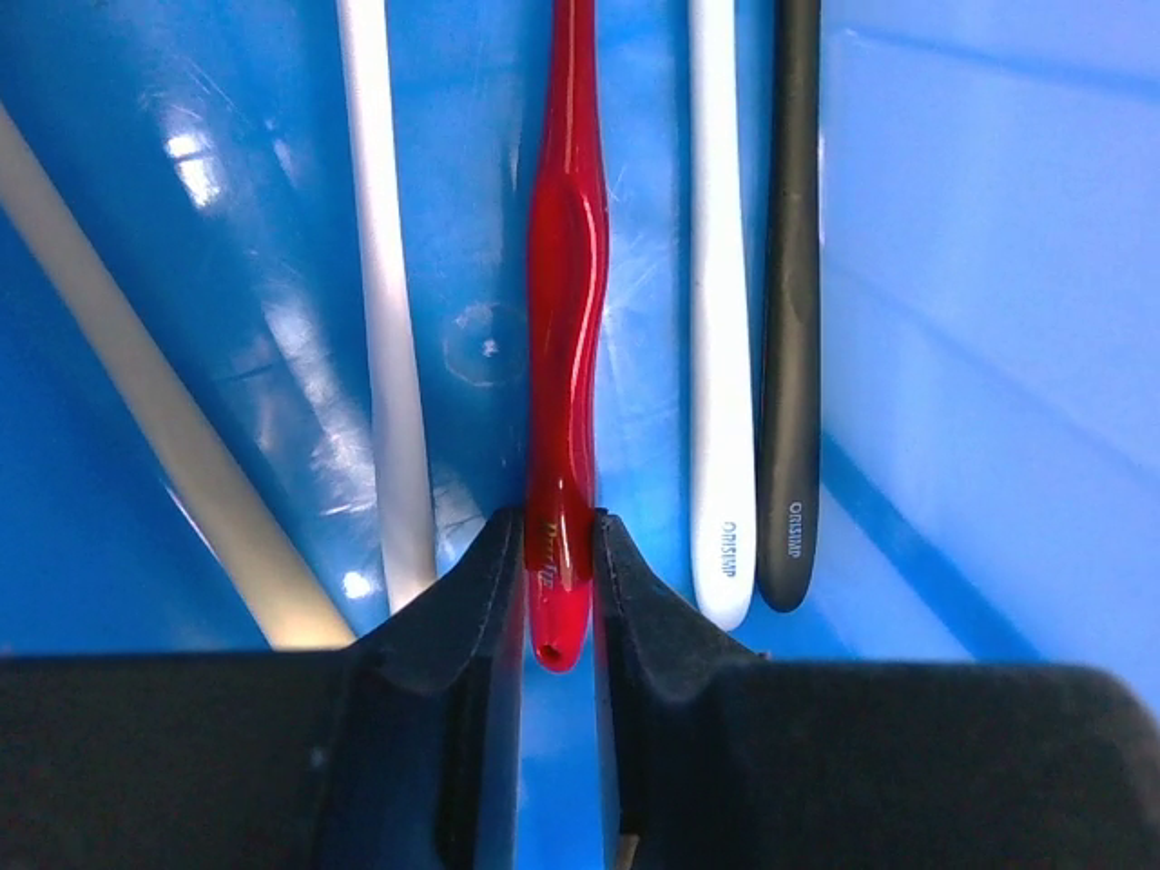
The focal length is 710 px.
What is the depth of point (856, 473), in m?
0.140
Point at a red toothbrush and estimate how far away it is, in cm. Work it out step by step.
Location: (570, 203)
Edges: (530, 334), (598, 335)
Size in the image = sqrt((598 - 530)^2 + (335 - 334)^2) = 68 px
Actual size ≈ 1.1 cm
Distance = focal length * actual size / size in the image = 710 * 1.1 / 68 = 11.5 cm
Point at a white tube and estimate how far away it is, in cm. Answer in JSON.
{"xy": [396, 408], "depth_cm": 12.3}
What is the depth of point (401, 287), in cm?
11.1
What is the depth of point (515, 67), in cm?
10.1
